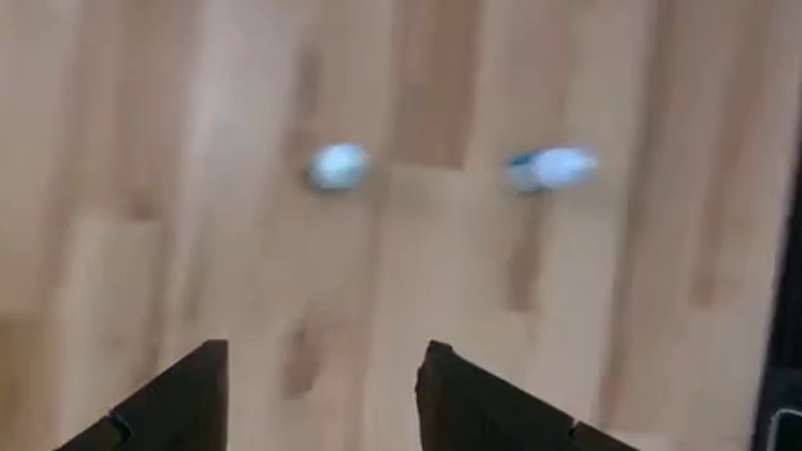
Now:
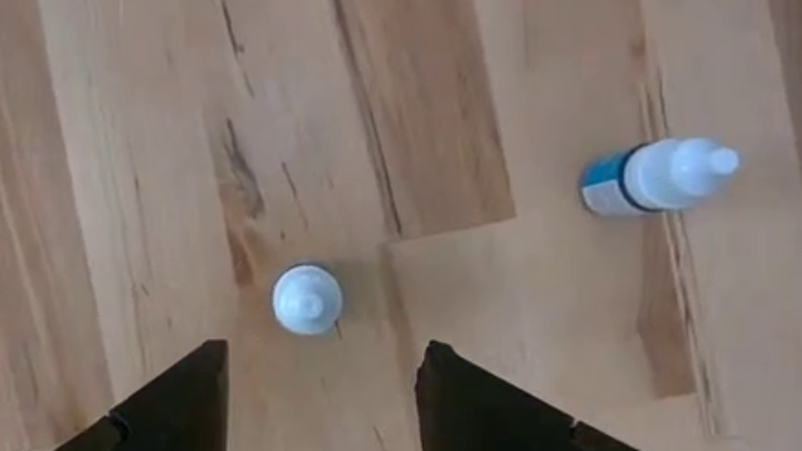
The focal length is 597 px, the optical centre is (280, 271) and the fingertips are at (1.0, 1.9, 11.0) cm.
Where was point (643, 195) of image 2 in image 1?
[538, 175]
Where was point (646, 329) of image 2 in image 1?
[513, 266]
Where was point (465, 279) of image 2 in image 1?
[422, 200]
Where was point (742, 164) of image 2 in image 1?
[599, 165]
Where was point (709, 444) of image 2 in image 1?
[530, 350]
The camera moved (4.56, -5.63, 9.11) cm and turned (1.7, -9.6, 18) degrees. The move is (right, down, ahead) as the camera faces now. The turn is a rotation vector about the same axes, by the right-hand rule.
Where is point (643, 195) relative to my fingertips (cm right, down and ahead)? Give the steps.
Same point in image 1: (538, 175)
Lens distortion: small
Without the rotation = (538, 175) rotated by (-1.7, 9.6, -18) degrees = (618, 88)
Parallax in y = 88 - 195 = -107 px
Pixels from centre = 88 - 271 = -183 px
Depth = (focal length · move down - pixels from centre · move ahead) / parallax = (597 · (-5.63) - (-183) · 9.11) / (-107) = (-3361.11 - (-1667.13)) / (-107) = -1693.98 / (-107) = 15.8 cm
Right of the camera = (x - centre x) · depth / focal length = (643 - 280) · 15.8 / 597 = 9.6 cm
Down from the camera = (y - centre y) · depth / focal length = (195 - 271) · 15.8 / 597 = -2.0 cm
From the fingertips = (right, down, depth) - fingertips = (9.6, -2.0, 15.8) - (1.0, 1.9, 11.0) = (8.6, -3.9, 4.8) cm
Would closing now pinch that exact spot? no
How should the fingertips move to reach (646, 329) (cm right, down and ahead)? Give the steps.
Same point in image 1: (513, 266)
Lens distortion: small
Without the rotation = (513, 266) rotated by (-1.7, 9.6, -18) degrees = (624, 190)
Parallax in y = 190 - 329 = -139 px
Pixels from centre = 190 - 271 = -81 px
Depth = (focal length · move down - pixels from centre · move ahead) / parallax = (597 · (-5.63) - (-81) · 9.11) / (-139) = (-3361.11 - (-737.91)) / (-139) = -2623.2 / (-139) = 18.9 cm
Right of the camera ≈ 11.8 cm
Down from the camera ≈ 1.8 cm
From the fingertips = (right, down, depth) - fingertips = (11.8, 1.8, 18.9) - (1.0, 1.9, 11.0) = (10.8, -0.1, 7.9) cm
Would closing now pinch that exact spot? no
